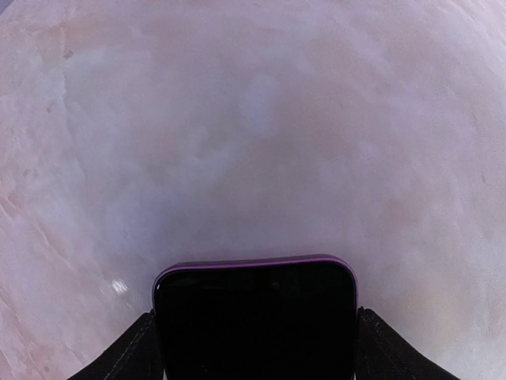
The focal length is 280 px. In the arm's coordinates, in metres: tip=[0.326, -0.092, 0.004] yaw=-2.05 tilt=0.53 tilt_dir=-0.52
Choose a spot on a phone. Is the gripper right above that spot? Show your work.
Phone: pixel (264, 320)
Going straight down, the gripper lands at: (257, 328)
Offset right in the picture ≈ 0.003 m
Offset up in the picture ≈ 0.005 m
Picture right, in the arm's axes = (cos(yaw), sin(yaw)) = (cos(-2.05), sin(-2.05)) = (-0.461, -0.887)
Picture up, in the arm's axes = (-sin(yaw), cos(yaw)) = (0.887, -0.461)
Move = offset right * picture right + offset up * picture up = 0.003 * (-0.461, -0.887) + 0.005 * (0.887, -0.461) = (0.003, -0.005) m
Goal = tip + move = (0.326, -0.092) + (0.003, -0.005) = (0.329, -0.097) m
Length of the move = sqrt(0.003^2 + (-0.005)^2) = 0.006 m
Lined up (within 0.02 m)? 0.006 < 0.02, so yes
